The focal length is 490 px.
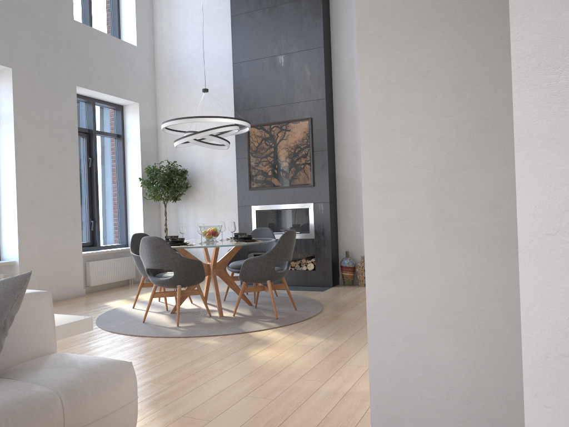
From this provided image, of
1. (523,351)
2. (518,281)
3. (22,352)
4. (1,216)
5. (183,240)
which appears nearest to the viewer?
(523,351)

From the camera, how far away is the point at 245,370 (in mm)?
3388

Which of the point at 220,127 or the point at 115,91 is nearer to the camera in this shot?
the point at 220,127

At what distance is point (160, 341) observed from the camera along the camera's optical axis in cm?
425

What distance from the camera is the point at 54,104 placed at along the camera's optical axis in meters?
6.70

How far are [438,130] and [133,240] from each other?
183 inches

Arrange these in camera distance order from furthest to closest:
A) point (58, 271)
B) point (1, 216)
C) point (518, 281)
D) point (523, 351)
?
1. point (58, 271)
2. point (1, 216)
3. point (518, 281)
4. point (523, 351)

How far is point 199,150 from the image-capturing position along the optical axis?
8266 mm

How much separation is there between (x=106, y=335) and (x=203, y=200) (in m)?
3.94

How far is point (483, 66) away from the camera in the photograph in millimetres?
1958

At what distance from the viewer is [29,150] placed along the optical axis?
20.8ft

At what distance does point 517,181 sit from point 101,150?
8080 mm

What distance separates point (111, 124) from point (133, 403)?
6843 millimetres

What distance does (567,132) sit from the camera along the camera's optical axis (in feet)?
2.26

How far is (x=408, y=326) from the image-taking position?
2.10 m

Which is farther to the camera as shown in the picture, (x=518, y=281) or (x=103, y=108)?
(x=103, y=108)

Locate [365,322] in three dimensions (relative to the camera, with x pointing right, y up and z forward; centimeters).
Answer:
(77, -104, 471)

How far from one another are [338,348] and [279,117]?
4281 millimetres

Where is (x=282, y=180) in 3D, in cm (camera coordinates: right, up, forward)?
(-3, 49, 726)

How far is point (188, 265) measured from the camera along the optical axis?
15.9 feet

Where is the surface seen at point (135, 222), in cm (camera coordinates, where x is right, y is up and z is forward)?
(-251, -15, 830)

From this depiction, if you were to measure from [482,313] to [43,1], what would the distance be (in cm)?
693
